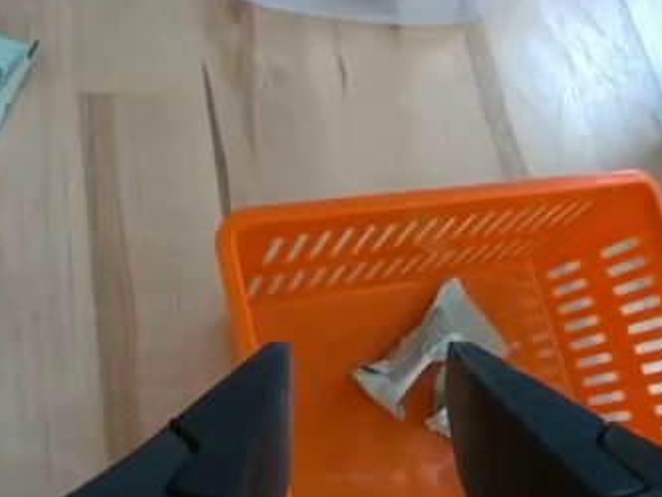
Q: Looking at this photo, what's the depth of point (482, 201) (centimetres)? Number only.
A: 19
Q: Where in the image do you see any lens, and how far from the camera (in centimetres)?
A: can't see any lens
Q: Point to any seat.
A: seat not visible
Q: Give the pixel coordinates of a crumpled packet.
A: (430, 354)
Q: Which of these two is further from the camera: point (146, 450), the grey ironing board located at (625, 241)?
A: no grey ironing board in this image
